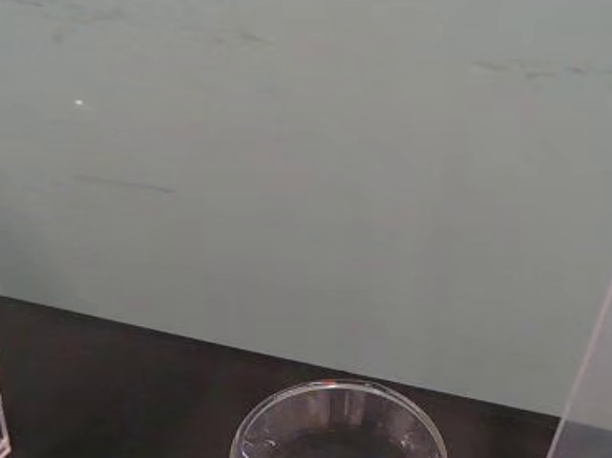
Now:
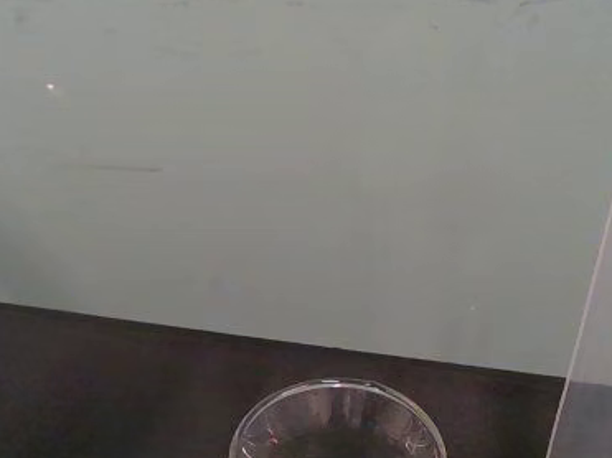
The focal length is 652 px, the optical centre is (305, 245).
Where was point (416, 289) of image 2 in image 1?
[406, 325]
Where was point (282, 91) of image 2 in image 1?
[301, 129]
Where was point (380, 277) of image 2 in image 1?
[373, 312]
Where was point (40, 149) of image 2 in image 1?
[60, 160]
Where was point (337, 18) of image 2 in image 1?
[360, 69]
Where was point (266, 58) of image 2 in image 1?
[289, 98]
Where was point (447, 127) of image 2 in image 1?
[451, 178]
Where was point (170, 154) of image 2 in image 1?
[187, 177]
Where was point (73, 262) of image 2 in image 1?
[77, 271]
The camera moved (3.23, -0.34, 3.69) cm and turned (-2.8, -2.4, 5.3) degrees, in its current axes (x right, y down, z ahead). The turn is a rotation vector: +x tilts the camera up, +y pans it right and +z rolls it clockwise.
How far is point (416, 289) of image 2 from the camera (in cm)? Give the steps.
In image 1: (406, 325)
Lens distortion: small
Corrected for the turn = (406, 325) rotated by (2.8, 2.4, -5.3) degrees = (439, 282)
Shift in x = 439 − 416 = 23 px
Pixels from centre = 439 − 305 = 134 px
Depth = (focal length × move right − pixels from centre × move ahead) / shift = (652 × 3.23 − 134 × 3.69) / 23 = (2105.96 − 494.46) / 23 = 1611.5 / 23 = 70.1 cm
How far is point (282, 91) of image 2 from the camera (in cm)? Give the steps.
In image 1: (301, 129)
Lens distortion: small
Corrected for the turn = (301, 129) rotated by (2.8, 2.4, -5.3) degrees = (316, 95)
Shift in x = 316 − 282 = 34 px
Pixels from centre = 316 − 305 = 11 px
Depth = (focal length × move right − pixels from centre × move ahead) / shift = (652 × 3.23 − 11 × 3.69) / 34 = (2105.96 − 40.59) / 34 = 2065.37 / 34 = 60.7 cm
